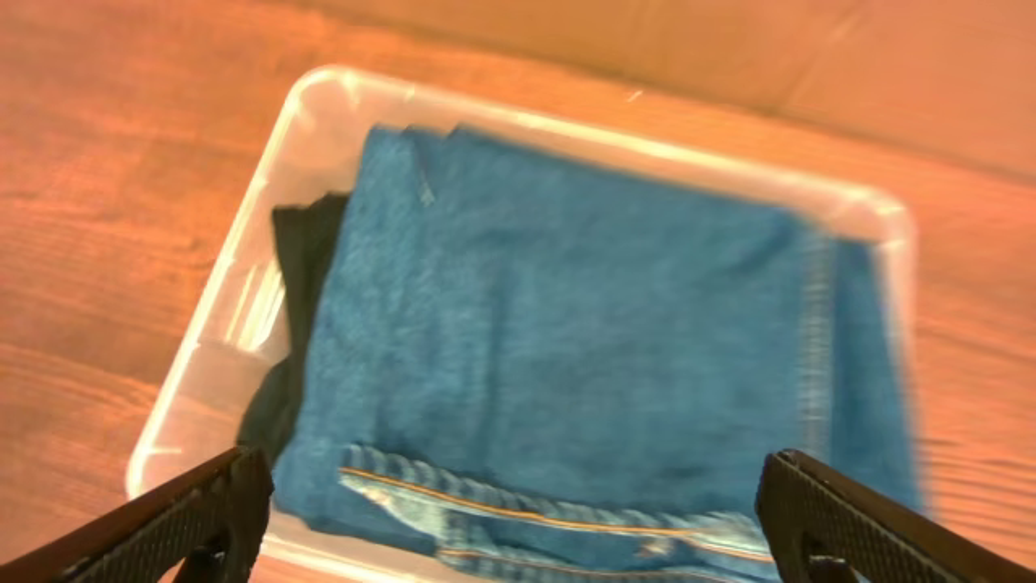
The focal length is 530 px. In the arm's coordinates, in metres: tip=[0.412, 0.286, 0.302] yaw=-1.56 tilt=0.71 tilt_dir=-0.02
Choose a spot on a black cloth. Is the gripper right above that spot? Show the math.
Black cloth: pixel (308, 225)
Spot straight below the gripper: (504, 454)
Offset right in the image: about -0.121 m
Offset up in the image: about 0.131 m
Image right, in the arm's axes = (cos(yaw), sin(yaw)) = (cos(-1.56), sin(-1.56)) = (0.011, -1.000)
Image up, in the arm's axes = (-sin(yaw), cos(yaw)) = (1.000, 0.011)
Move = offset right * image right + offset up * image up = -0.121 * (0.011, -1.000) + 0.131 * (1.000, 0.011) = (0.130, 0.122) m
New position = tip + move = (0.412, 0.286) + (0.130, 0.122) = (0.542, 0.408) m
Length of the move = sqrt(0.130^2 + 0.122^2) = 0.178 m
Lined up (within 0.02 m)? 0.178 >= 0.02, so no
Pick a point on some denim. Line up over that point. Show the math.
Denim: pixel (599, 331)
Spot straight below the gripper: (504, 454)
Offset right in the image: about 0.054 m
Offset up in the image: about 0.068 m
Image right, in the arm's axes = (cos(yaw), sin(yaw)) = (cos(-1.56), sin(-1.56)) = (0.011, -1.000)
Image up, in the arm's axes = (-sin(yaw), cos(yaw)) = (1.000, 0.011)
Move = offset right * image right + offset up * image up = 0.054 * (0.011, -1.000) + 0.068 * (1.000, 0.011) = (0.069, -0.053) m
New position = tip + move = (0.412, 0.286) + (0.069, -0.053) = (0.481, 0.233) m
Length of the move = sqrt(0.069^2 + (-0.053)^2) = 0.087 m
Already lined up (within 0.02 m)? 0.087 >= 0.02, so no
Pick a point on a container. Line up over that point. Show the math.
Container: pixel (343, 99)
Spot straight below the gripper: (504, 454)
Offset right in the image: about -0.108 m
Offset up in the image: about 0.218 m
Image right, in the arm's axes = (cos(yaw), sin(yaw)) = (cos(-1.56), sin(-1.56)) = (0.011, -1.000)
Image up, in the arm's axes = (-sin(yaw), cos(yaw)) = (1.000, 0.011)
Move = offset right * image right + offset up * image up = -0.108 * (0.011, -1.000) + 0.218 * (1.000, 0.011) = (0.217, 0.110) m
New position = tip + move = (0.412, 0.286) + (0.217, 0.110) = (0.629, 0.396) m
Length of the move = sqrt(0.217^2 + 0.110^2) = 0.243 m
Already lined up (within 0.02 m)? 0.243 >= 0.02, so no
